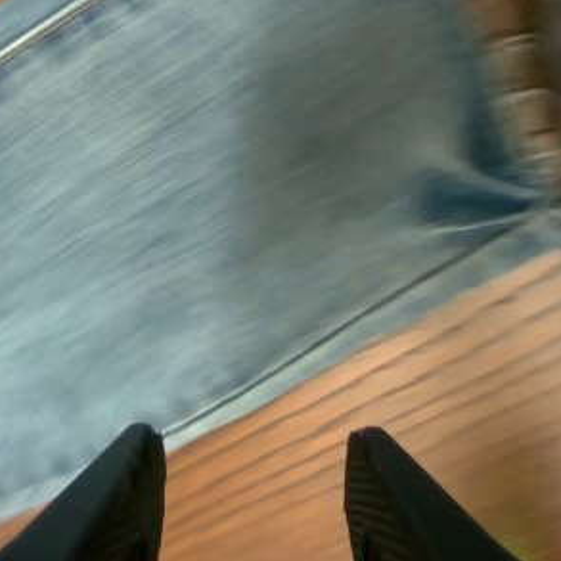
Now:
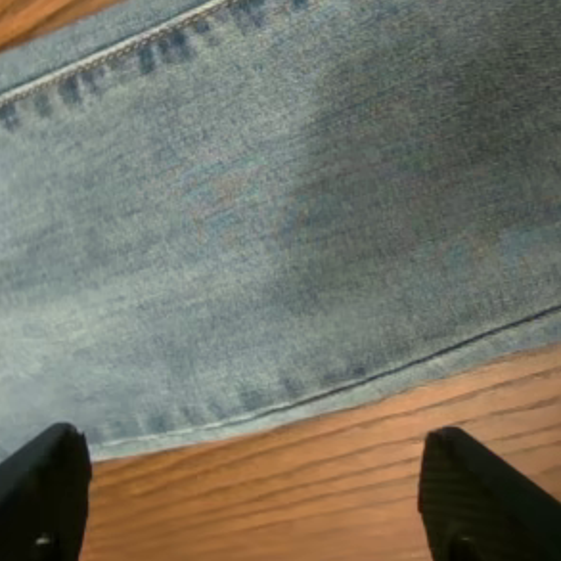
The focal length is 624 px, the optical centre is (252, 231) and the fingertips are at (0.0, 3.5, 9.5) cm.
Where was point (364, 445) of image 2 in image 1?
[272, 447]
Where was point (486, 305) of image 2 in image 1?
[344, 294]
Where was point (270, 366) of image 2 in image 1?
[160, 388]
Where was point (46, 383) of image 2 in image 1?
out of view
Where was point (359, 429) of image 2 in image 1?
[262, 433]
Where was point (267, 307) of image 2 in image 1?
[142, 330]
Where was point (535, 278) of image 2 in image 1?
[382, 262]
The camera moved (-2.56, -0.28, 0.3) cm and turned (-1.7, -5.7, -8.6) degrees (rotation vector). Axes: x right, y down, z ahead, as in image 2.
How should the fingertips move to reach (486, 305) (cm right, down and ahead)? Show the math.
In image 1: (344, 294)
Lens distortion: small
Corrected for the turn = (344, 294) rotated by (1.7, 5.7, 8.6) degrees = (399, 294)
Disparity in x = 399 - 486 = -87 px
Pixels from centre = 399 - 252 = 147 px
Depth = (focal length × move right - pixels from centre × move ahead) / disparity = (624 × (-2.56) - 147 × 0.3) / (-87) = (-1597.44 - 44.1) / (-87) = -1641.54 / (-87) = 18.9 cm
Right of the camera = (x - centre x) × depth / focal length = (486 - 252) × 18.9 / 624 = 7.1 cm
Down from the camera = (y - centre y) × depth / focal length = (305 - 231) × 18.9 / 624 = 2.2 cm
Offset = (right, down, depth) - fingertips = (7.1, 2.2, 18.9) - (0.0, 3.5, 9.5) = (7.1, -1.3, 9.4) cm
Between the fingers? no
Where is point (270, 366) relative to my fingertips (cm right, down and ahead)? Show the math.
In image 1: (160, 388)
Lens distortion: small
Corrected for the turn = (160, 388) rotated by (1.7, 5.7, 8.6) degrees = (202, 356)
Disparity in x = 202 - 270 = -68 px
Pixels from centre = 202 - 252 = -50 px
Depth = (focal length × move right - pixels from centre × move ahead) / disparity = (624 × (-2.56) - (-50) × 0.3) / (-68) = (-1597.44 - (-15)) / (-68) = -1582.44 / (-68) = 23.3 cm
Right of the camera = (x - centre x) × depth / focal length = (270 - 252) × 23.3 / 624 = 0.7 cm
Down from the camera = (y - centre y) × depth / focal length = (366 - 231) × 23.3 / 624 = 5.0 cm
Offset = (right, down, depth) - fingertips = (0.7, 5.0, 23.3) - (0.0, 3.5, 9.5) = (0.7, 1.5, 13.8) cm
Between the fingers? no
